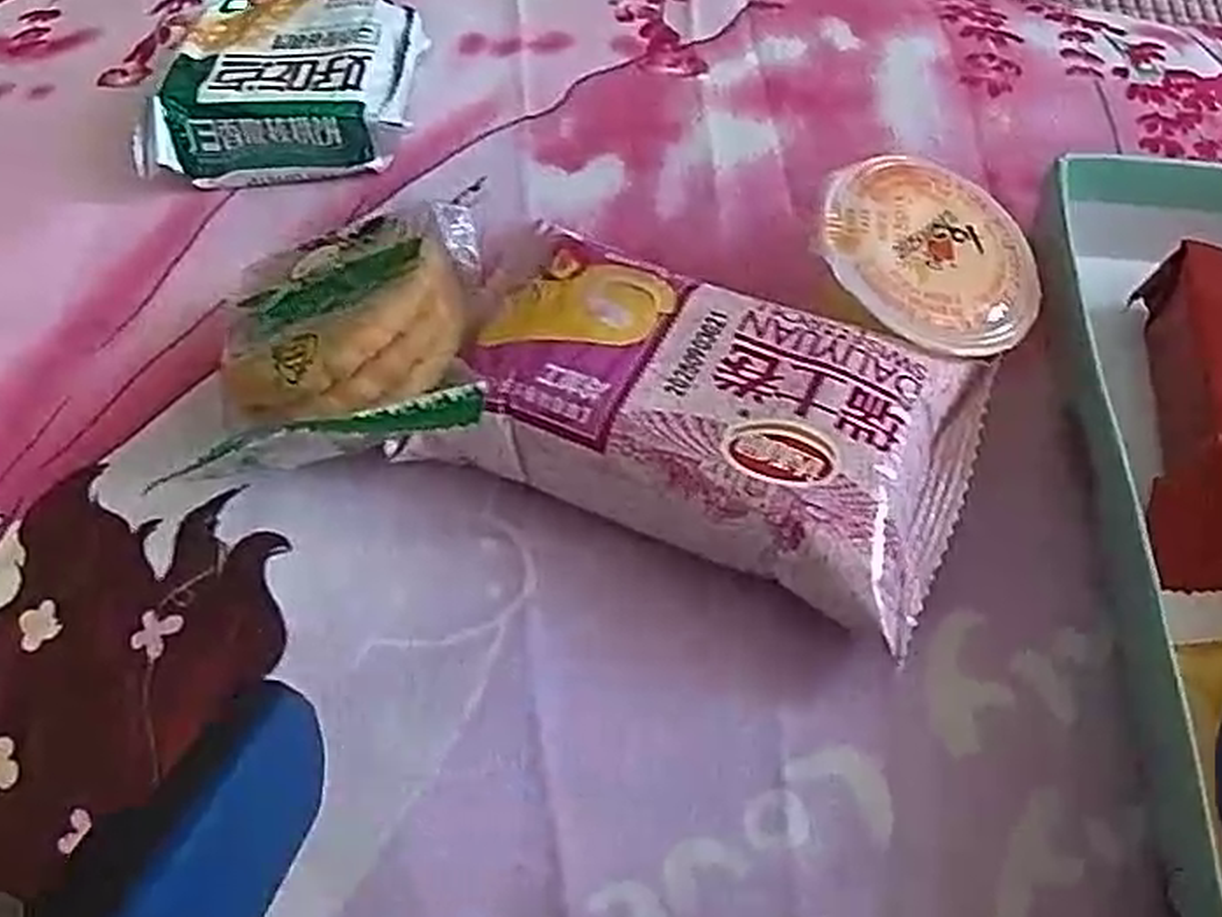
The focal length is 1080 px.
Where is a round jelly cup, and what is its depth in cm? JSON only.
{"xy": [928, 253], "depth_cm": 21.0}
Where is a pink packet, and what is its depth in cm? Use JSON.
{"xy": [747, 444], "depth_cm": 18.1}
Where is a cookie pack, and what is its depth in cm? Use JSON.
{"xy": [355, 346], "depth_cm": 17.9}
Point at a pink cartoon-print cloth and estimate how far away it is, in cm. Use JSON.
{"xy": [589, 845], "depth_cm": 16.3}
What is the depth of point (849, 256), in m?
0.202
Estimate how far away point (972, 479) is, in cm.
21.5
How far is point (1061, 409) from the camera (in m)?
0.227
